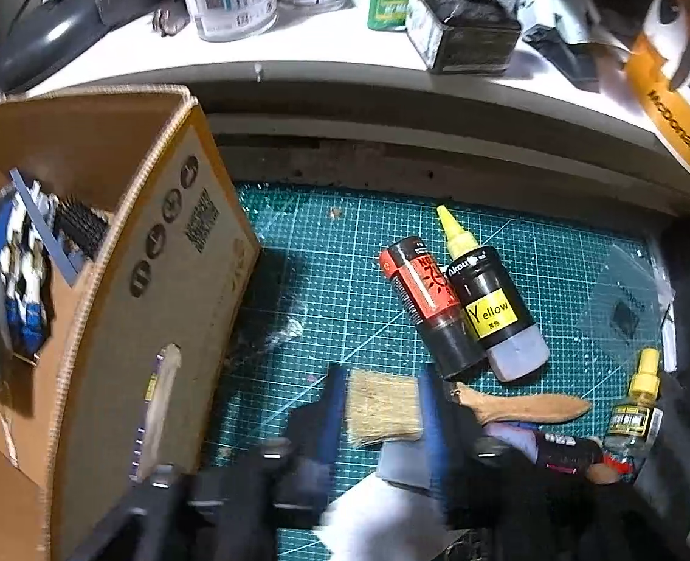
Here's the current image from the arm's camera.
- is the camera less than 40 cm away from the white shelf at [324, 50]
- yep
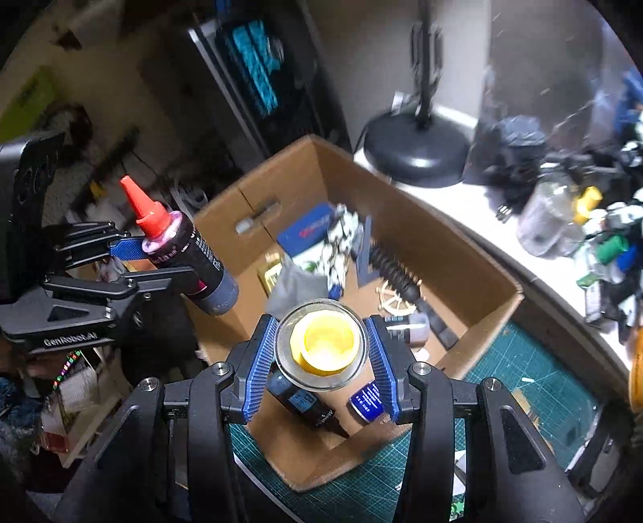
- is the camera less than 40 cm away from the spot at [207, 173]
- nope
